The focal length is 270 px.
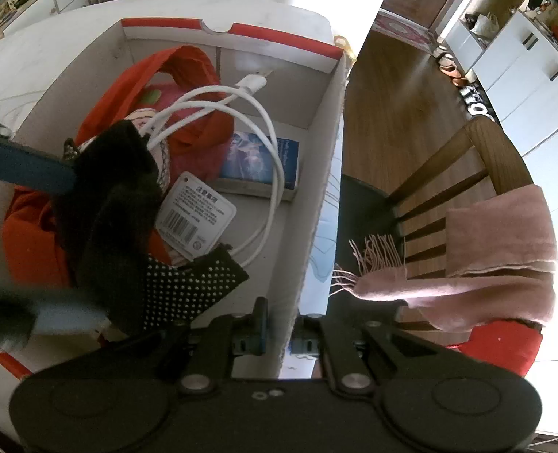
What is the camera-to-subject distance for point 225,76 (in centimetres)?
21.9

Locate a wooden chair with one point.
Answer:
(465, 165)

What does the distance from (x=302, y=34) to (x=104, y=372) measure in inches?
17.54

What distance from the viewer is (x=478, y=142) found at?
368 millimetres

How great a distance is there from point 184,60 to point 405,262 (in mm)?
590

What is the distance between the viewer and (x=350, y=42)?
103.5 cm

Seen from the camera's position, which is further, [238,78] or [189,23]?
[238,78]

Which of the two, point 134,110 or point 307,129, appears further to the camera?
point 307,129

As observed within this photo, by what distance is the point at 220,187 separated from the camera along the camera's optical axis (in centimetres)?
21.2

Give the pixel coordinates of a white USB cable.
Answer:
(279, 180)

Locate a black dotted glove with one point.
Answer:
(119, 216)

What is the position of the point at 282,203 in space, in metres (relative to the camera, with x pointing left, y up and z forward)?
(-0.003, 0.020, 0.232)

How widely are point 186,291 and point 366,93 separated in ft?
5.14

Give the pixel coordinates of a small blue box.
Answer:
(263, 159)

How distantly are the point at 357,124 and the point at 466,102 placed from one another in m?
1.17

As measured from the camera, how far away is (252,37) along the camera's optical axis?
0.576ft

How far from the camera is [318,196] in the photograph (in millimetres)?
128

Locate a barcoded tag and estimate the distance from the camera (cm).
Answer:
(197, 212), 15.2 cm

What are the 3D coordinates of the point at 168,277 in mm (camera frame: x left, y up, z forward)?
(55, -25, 126)

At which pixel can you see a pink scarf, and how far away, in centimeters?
[501, 252], 30.2 centimeters

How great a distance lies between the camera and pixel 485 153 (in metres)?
0.36

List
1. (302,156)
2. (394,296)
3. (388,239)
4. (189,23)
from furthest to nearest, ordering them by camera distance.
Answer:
(388,239) > (394,296) > (302,156) > (189,23)

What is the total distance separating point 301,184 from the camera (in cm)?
19.7
